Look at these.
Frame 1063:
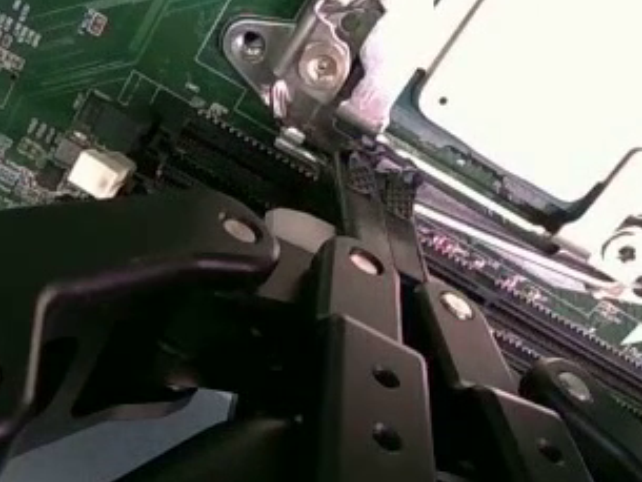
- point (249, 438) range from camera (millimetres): 89
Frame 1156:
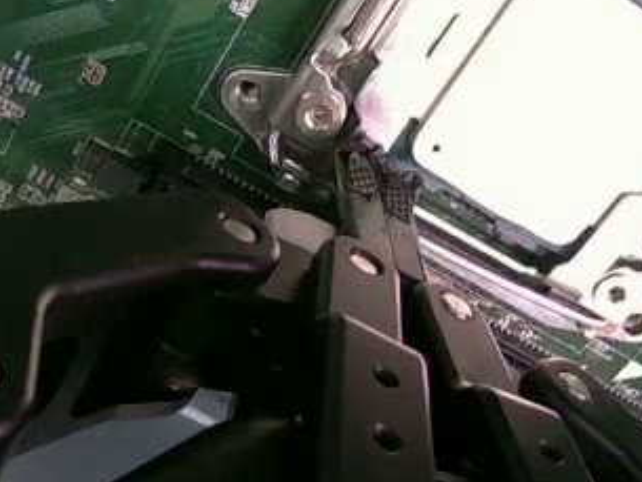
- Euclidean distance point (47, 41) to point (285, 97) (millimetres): 44
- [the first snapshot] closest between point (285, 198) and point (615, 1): point (615, 1)
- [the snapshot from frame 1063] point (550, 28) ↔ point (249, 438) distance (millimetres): 89
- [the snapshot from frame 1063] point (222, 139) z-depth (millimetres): 155
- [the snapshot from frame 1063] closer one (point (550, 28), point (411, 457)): point (411, 457)
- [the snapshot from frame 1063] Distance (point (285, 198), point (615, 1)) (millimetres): 67
